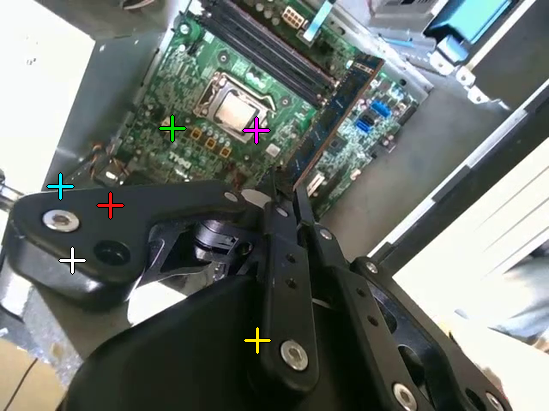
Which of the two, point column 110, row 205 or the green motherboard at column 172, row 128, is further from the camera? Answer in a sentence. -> As for point column 110, row 205 and the green motherboard at column 172, row 128, the farther away is the green motherboard at column 172, row 128.
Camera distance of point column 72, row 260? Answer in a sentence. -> The image puts point column 72, row 260 at a depth of 62 mm.
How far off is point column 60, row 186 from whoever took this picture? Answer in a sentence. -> Looking through the camera, point column 60, row 186 is about 285 mm away.
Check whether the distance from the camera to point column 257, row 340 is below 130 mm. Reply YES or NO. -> YES
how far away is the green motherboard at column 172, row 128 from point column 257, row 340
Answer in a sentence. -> As the crow flies, point column 257, row 340 to the green motherboard at column 172, row 128 is 342 mm.
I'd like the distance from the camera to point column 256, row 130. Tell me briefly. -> The camera depth at point column 256, row 130 is 369 mm.
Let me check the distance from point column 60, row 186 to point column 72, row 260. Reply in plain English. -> Straight-line distance, point column 60, row 186 to point column 72, row 260: 267 mm.
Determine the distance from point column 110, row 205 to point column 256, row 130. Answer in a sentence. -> A straight line from point column 110, row 205 to point column 256, row 130 would be 303 mm long.
